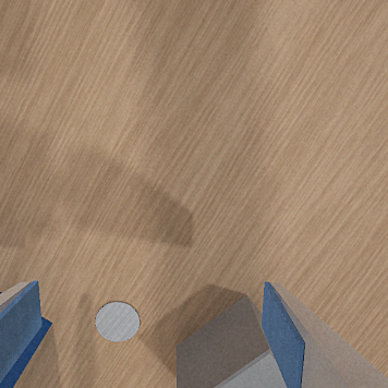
Prompt: Let me know if the coin or the block at <231, 370> is nearer to the fingertips.
Response: block

